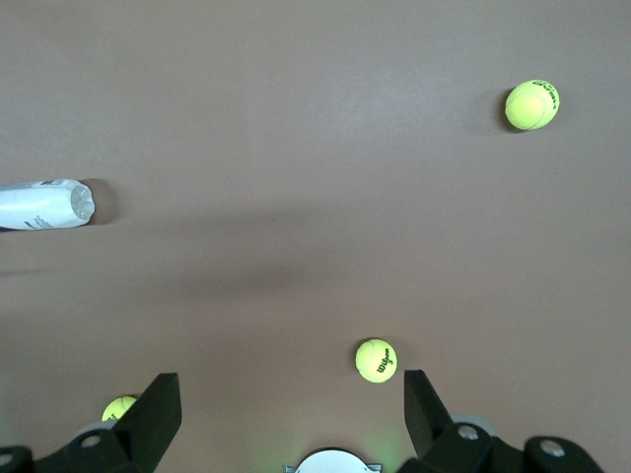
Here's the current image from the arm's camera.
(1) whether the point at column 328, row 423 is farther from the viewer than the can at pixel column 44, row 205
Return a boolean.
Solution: true
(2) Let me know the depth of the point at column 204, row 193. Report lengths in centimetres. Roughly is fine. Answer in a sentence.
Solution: The point at column 204, row 193 sits 61 centimetres from the camera.
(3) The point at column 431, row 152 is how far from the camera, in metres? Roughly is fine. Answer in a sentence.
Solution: From where the picture was taken, the point at column 431, row 152 is about 0.58 metres away.
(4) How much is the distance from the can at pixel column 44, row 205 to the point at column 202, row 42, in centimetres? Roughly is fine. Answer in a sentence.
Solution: distance from the can at pixel column 44, row 205 to the point at column 202, row 42 is roughly 33 centimetres
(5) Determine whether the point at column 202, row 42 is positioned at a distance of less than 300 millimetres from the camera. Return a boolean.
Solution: false
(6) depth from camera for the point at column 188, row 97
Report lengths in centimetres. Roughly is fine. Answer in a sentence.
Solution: The depth of the point at column 188, row 97 is 58 centimetres.
